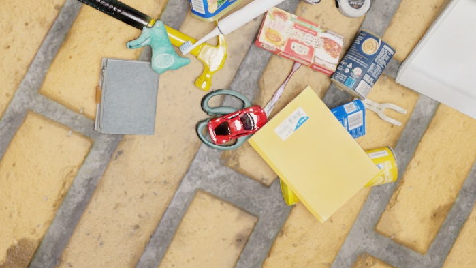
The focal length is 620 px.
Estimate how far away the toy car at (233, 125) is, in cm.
110.6
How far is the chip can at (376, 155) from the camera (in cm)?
115.6
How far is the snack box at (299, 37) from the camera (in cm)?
113.0
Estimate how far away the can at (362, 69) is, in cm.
114.2
